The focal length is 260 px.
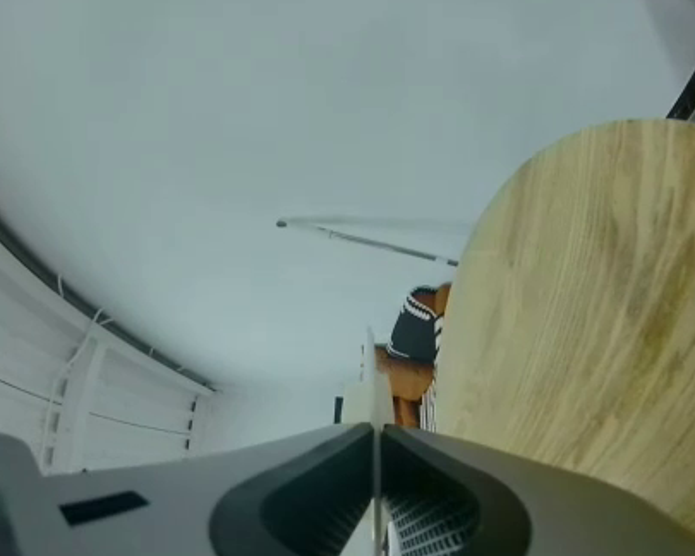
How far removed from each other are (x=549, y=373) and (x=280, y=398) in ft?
10.221

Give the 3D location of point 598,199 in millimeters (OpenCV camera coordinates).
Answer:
(183, -64, 138)

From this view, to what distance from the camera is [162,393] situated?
94.40 inches

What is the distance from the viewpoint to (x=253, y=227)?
0.847 meters

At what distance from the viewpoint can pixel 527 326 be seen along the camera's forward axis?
0.221m

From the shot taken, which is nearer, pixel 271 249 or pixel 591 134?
pixel 591 134

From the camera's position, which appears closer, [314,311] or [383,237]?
[383,237]

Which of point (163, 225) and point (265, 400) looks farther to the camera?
point (265, 400)

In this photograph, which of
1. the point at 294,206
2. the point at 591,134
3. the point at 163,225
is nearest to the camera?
the point at 591,134

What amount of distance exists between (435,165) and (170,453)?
12.237 ft

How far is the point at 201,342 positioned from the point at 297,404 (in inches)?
57.10

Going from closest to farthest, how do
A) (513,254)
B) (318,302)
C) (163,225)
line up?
(513,254), (163,225), (318,302)

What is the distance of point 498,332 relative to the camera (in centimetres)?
27.8

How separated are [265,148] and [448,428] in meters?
0.738

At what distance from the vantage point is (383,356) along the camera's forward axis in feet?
5.067

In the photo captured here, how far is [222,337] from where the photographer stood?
1681 mm

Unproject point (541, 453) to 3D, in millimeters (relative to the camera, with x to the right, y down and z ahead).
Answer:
(170, 158, 161)

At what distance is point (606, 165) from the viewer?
0.128 metres

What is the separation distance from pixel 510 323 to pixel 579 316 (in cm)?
10.3

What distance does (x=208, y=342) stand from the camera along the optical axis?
1786 millimetres

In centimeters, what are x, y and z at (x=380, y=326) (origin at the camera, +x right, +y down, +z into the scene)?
(17.5, 26.7, 138.9)

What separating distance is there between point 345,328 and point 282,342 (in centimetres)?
50.2

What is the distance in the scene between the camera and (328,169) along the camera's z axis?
0.652 meters
